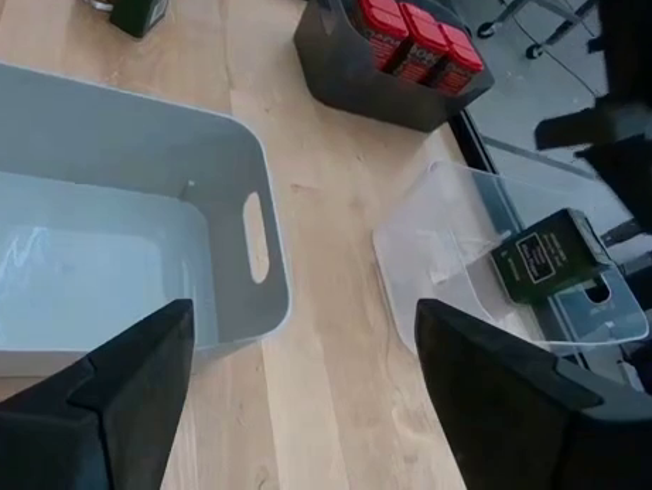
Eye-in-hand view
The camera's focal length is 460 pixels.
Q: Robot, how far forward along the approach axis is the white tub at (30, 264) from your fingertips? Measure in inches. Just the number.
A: 5.5
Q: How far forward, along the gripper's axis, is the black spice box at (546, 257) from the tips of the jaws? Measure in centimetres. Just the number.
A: 27.5
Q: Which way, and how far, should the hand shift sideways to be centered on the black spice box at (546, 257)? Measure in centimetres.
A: right 24.3
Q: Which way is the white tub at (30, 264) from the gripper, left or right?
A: left
